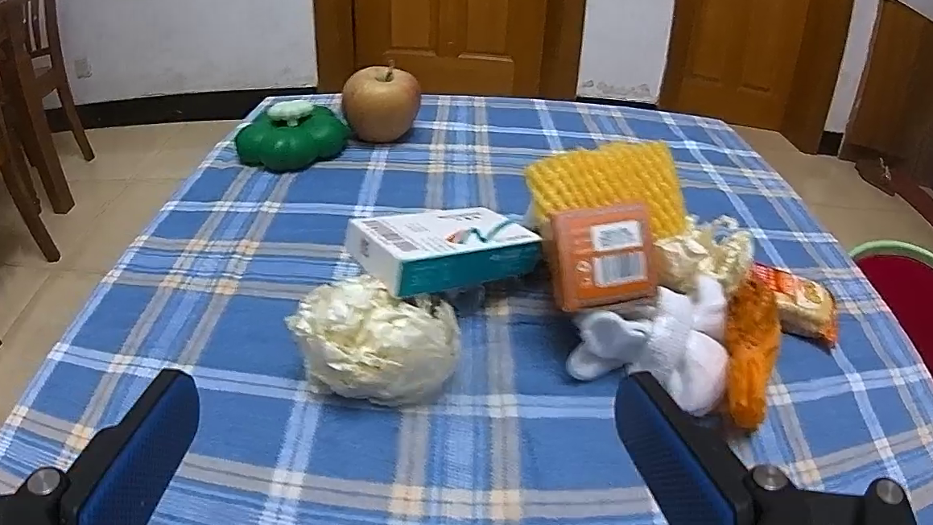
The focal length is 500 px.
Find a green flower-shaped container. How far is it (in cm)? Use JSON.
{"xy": [292, 138], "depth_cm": 38.1}
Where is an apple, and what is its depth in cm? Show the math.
Position in the image: (381, 104)
Edge pixels: (341, 104), (419, 104)
Size in the image = 419 - 341 = 78 px
Actual size ≈ 6.6 cm
Depth = focal length × actual size / size in the image = 500 × 6.6 / 78 = 42.3 cm
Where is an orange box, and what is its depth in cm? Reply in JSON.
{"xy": [600, 255], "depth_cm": 19.8}
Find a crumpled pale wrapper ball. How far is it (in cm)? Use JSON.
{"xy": [377, 340], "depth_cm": 18.8}
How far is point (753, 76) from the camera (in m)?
1.834
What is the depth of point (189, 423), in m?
0.098
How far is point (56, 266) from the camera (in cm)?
114.4
